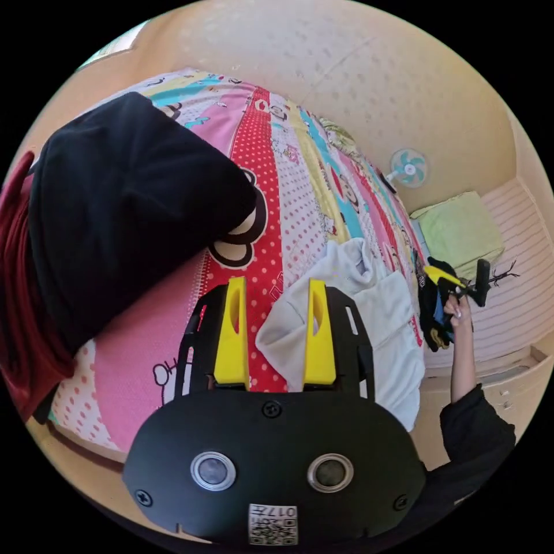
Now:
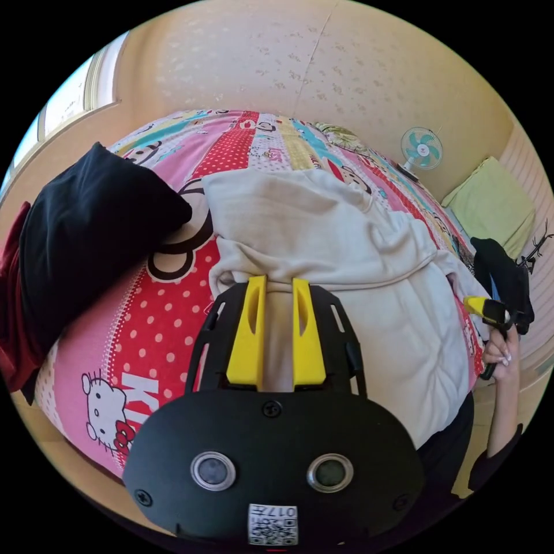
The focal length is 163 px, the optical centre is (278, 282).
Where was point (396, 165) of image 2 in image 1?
[380, 174]
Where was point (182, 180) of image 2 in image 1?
hidden
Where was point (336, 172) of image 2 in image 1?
[337, 183]
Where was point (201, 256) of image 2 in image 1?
[260, 252]
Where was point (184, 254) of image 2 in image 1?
[246, 248]
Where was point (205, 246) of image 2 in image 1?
[261, 243]
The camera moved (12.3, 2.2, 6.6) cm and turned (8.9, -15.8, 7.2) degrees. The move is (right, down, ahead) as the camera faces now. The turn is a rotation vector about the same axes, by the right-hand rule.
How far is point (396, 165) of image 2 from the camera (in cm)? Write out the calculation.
Match in image 1: (380, 174)
Lens distortion: too large to triangulate
Estimated depth ≈ 97.7 cm
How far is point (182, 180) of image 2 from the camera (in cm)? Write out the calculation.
Match in image 1: hidden, so can't triangulate
Estimated depth ≈ 24.0 cm
